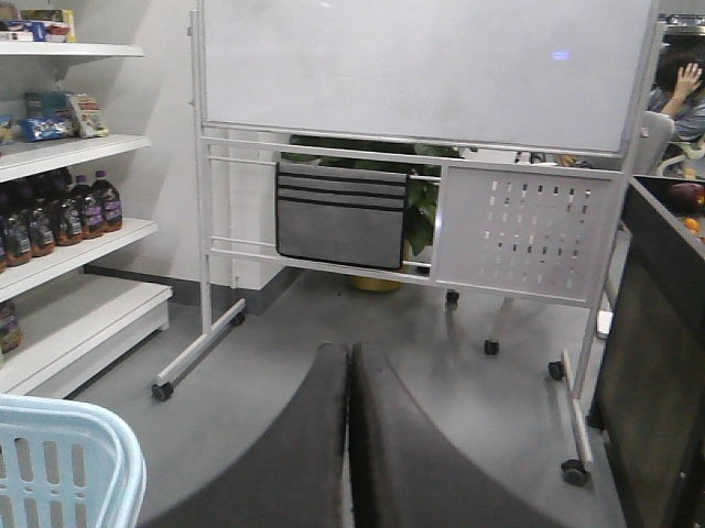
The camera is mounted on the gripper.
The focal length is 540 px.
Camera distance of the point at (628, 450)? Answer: Approx. 128.9 cm.
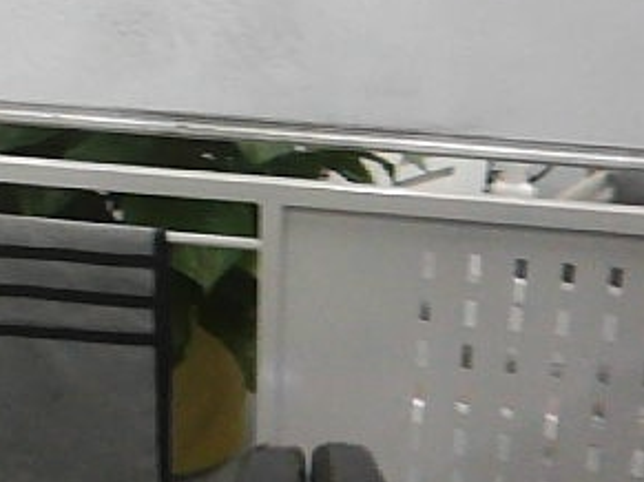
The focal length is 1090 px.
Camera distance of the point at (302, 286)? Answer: Approx. 96.1 cm.
